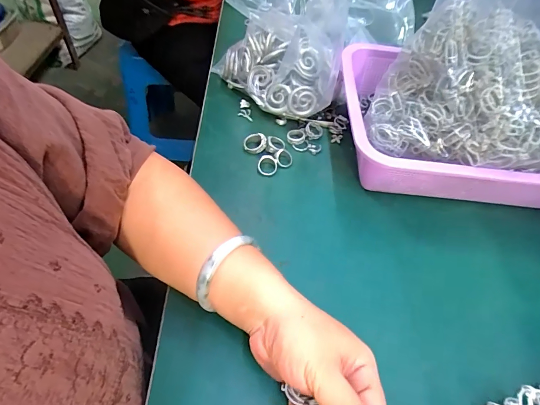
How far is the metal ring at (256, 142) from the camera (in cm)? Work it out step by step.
Endpoints: (243, 143), (266, 143)
Real size ≈ 3.0 cm
Size in the image = 266 - 243 = 23 px
Focal length ≈ 340 px
Depth = focal length × real size / size in the image = 340 × 3.0 / 23 = 44.3 cm
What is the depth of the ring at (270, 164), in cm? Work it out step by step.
Endpoints: (267, 154), (267, 176)
Real size ≈ 2.6 cm
Size in the image = 176 - 154 = 22 px
Depth = focal length × real size / size in the image = 340 × 2.6 / 22 = 40.2 cm
